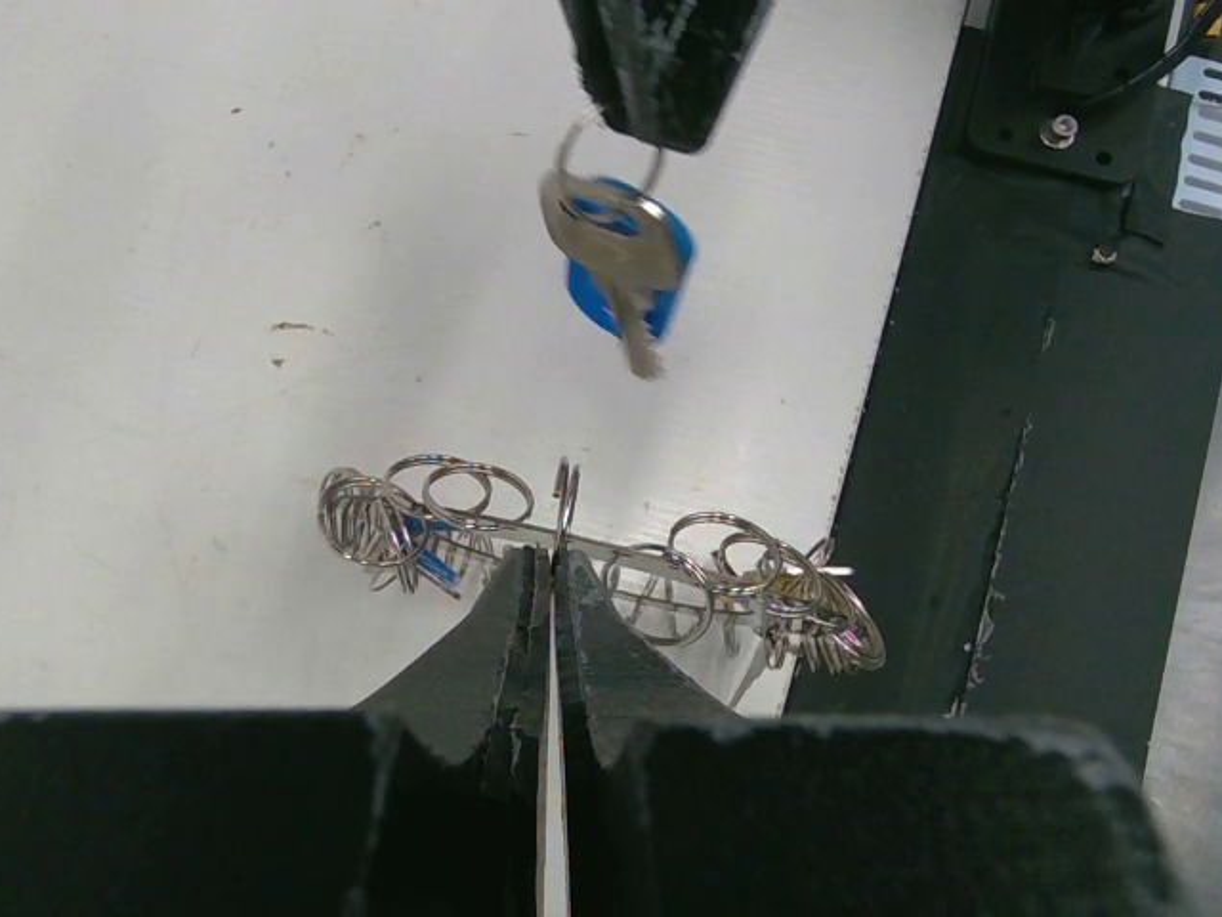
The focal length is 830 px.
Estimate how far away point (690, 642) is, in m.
0.308
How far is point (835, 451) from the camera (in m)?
0.324
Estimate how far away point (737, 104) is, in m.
0.355
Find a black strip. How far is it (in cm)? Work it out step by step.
Pixel: (1032, 440)
Opposite edges: (876, 369), (1203, 452)
Size in pixels = √((1203 - 876)² + (452 - 369)²) = 337 px
Real size ≈ 12.8 cm
Distance from the camera = focal length · real size / size in pixels = 830 · 12.8 / 337 = 31.5 cm
